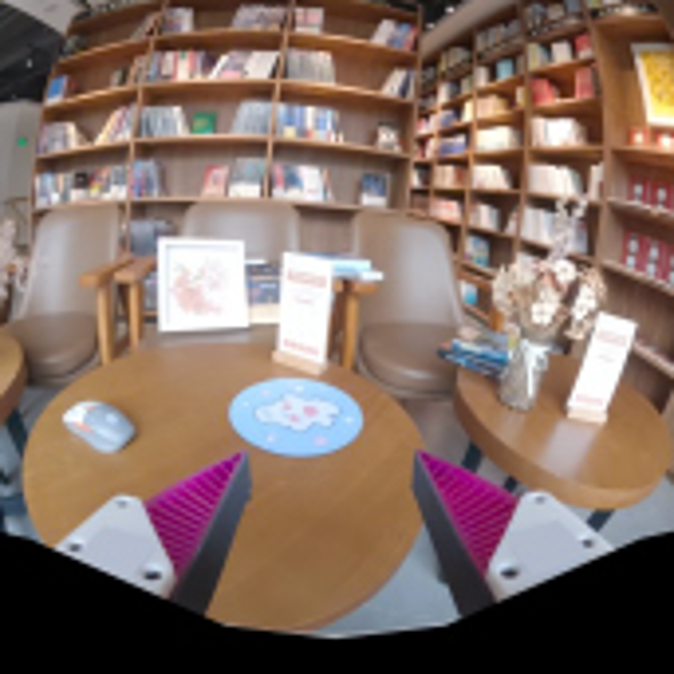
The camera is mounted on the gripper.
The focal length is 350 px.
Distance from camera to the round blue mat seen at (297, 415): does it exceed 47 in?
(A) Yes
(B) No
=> B
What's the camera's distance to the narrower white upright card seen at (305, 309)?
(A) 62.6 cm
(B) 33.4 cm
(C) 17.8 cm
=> A
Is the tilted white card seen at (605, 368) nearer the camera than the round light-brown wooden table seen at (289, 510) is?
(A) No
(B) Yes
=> A
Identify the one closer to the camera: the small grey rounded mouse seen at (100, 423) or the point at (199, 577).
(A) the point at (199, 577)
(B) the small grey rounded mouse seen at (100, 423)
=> A
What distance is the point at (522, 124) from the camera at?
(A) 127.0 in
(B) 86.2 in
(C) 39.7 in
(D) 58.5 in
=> B
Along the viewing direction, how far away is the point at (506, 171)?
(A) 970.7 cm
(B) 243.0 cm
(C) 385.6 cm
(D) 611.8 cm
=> B
